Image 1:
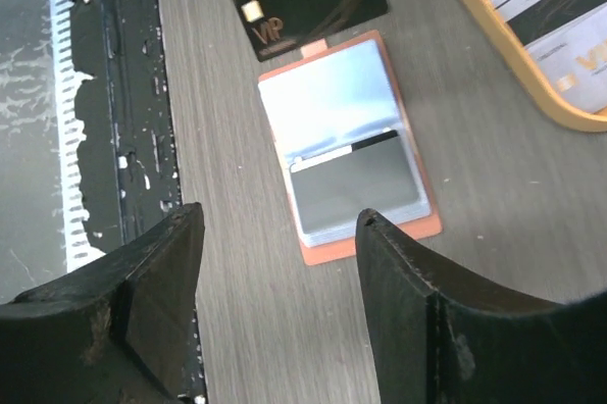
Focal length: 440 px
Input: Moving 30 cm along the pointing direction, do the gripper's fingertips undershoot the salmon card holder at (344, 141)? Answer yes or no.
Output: No
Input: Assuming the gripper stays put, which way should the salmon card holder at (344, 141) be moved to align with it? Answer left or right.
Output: Left
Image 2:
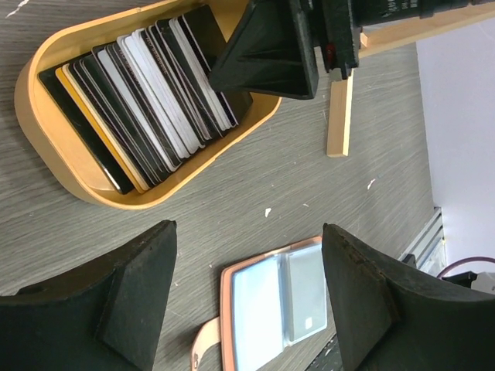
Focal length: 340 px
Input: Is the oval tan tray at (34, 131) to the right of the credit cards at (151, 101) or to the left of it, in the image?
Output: Left
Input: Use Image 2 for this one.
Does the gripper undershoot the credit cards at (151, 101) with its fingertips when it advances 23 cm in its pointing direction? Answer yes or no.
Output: No
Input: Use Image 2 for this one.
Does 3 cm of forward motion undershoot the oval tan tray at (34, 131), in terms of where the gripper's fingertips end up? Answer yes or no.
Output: Yes
